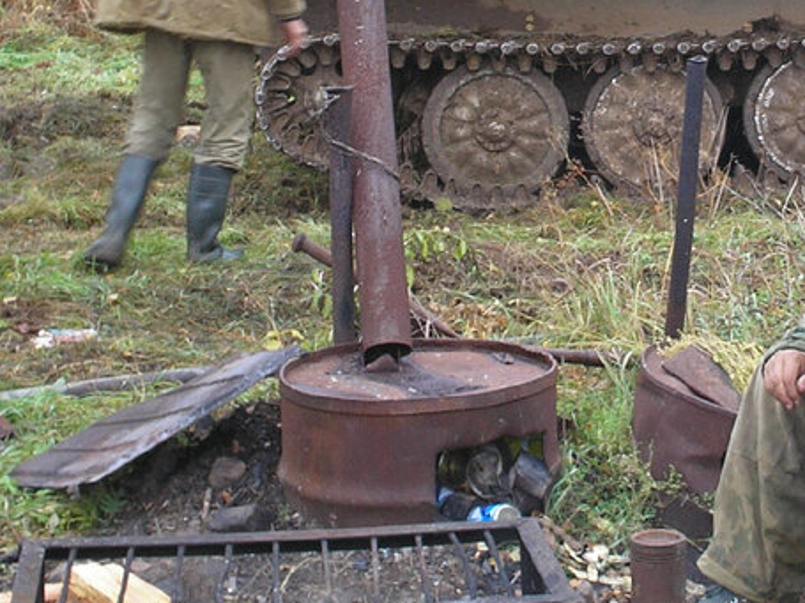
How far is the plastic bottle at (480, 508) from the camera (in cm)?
426.6
